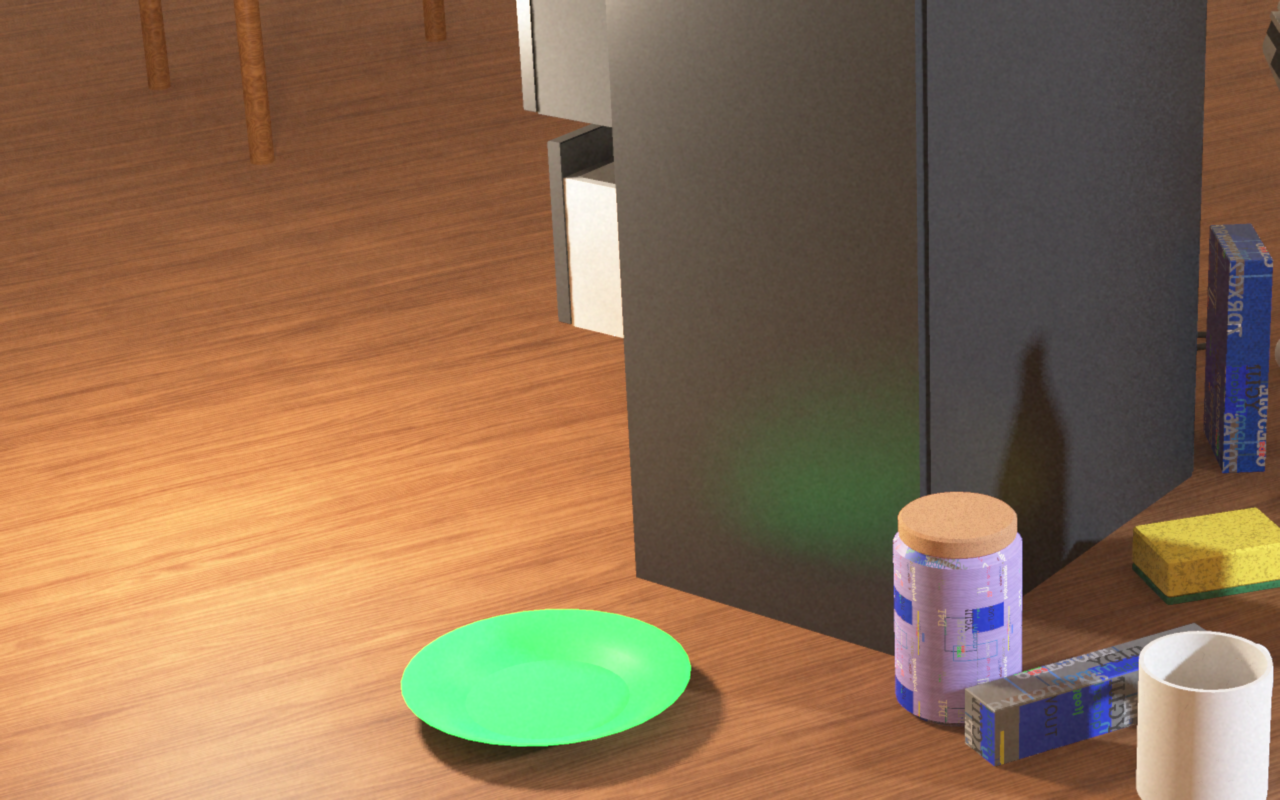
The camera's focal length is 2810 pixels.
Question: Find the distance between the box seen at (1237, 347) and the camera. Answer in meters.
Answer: 2.25 meters.

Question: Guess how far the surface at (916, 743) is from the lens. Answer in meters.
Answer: 1.91 meters.

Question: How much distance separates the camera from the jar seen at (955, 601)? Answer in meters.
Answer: 1.88 meters.

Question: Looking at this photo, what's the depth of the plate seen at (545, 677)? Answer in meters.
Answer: 2.01 meters.

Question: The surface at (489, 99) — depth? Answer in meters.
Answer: 3.42 meters.

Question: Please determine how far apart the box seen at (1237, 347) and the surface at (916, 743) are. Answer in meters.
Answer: 0.53 meters.

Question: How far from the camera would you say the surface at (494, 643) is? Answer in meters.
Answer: 2.05 meters.

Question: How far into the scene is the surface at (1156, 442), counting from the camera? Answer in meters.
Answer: 2.23 meters.

